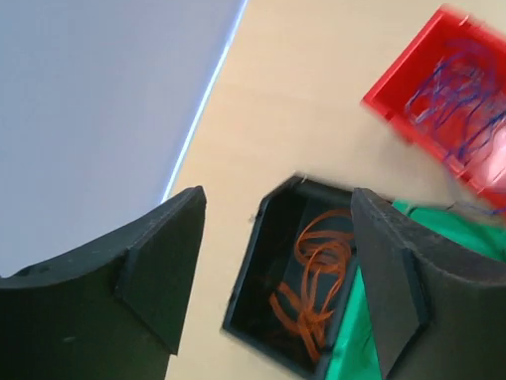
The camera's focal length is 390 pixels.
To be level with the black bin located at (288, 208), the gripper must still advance 0.145 meters.
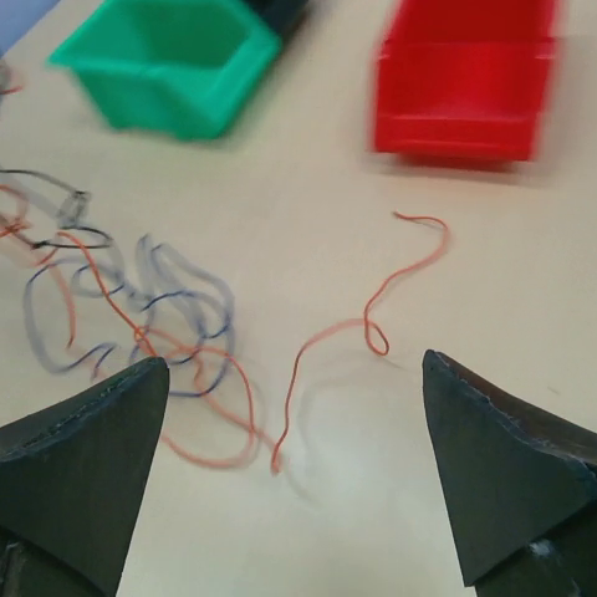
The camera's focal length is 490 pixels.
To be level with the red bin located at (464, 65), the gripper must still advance 0.365 meters.
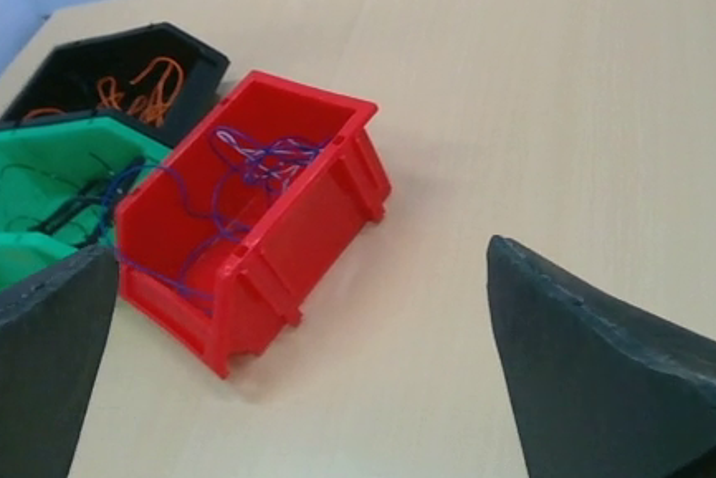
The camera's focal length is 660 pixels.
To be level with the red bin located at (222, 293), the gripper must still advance 0.099 meters.
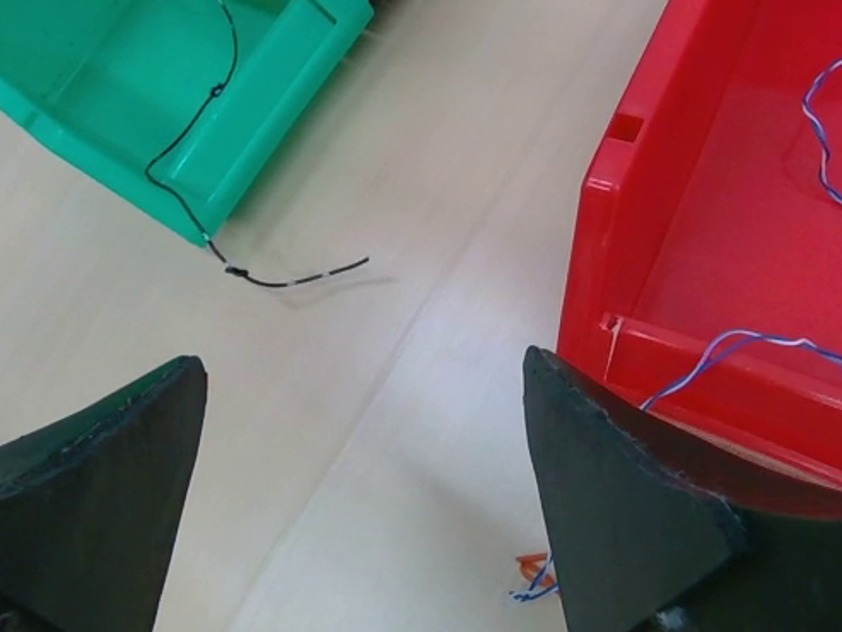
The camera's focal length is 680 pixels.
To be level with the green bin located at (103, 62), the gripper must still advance 0.243 meters.
